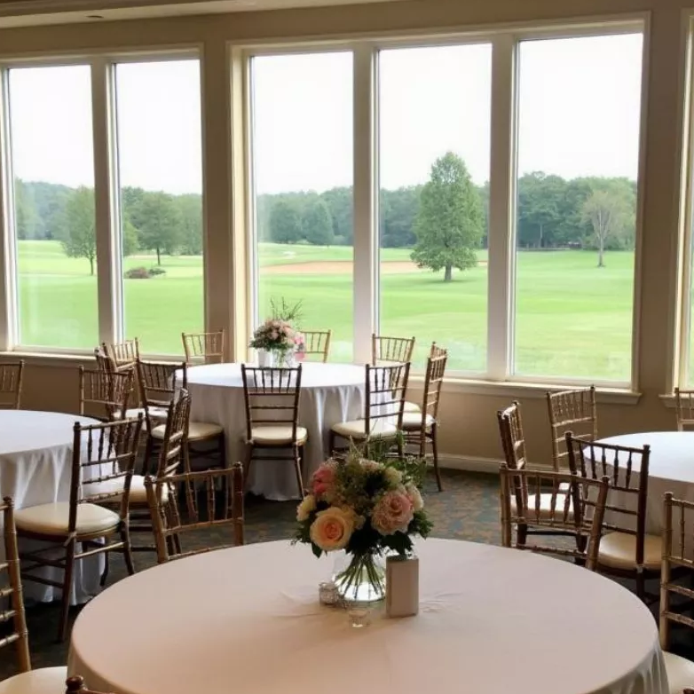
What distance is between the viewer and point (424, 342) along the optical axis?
8.14 meters

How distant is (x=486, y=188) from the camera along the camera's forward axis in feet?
25.4

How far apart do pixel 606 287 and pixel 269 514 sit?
299cm

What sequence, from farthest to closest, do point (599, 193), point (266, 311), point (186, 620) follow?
point (266, 311) > point (599, 193) > point (186, 620)

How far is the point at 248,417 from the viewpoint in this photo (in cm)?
669

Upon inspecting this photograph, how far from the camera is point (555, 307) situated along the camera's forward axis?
759 cm

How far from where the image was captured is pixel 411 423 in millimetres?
7139

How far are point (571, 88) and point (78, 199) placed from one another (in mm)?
4664

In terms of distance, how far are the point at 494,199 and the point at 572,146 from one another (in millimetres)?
704

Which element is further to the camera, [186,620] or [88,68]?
[88,68]

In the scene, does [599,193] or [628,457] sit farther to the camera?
[599,193]

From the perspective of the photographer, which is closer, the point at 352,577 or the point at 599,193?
the point at 352,577

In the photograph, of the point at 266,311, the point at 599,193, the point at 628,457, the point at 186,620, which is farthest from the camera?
the point at 266,311

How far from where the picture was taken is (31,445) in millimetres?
4903

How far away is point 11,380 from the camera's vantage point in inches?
358

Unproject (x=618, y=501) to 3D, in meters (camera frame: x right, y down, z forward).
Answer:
(1.23, 0.70, 4.45)

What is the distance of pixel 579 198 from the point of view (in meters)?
7.43

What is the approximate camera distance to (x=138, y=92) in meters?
8.98

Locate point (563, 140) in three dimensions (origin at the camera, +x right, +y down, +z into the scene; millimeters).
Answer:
(1629, -1549, 7422)

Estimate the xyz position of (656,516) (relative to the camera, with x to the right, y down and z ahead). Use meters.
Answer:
(1.36, 0.74, 4.31)

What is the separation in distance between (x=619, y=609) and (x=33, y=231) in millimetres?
8093

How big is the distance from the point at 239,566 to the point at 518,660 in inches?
42.3

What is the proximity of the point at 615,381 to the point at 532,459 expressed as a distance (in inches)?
34.2
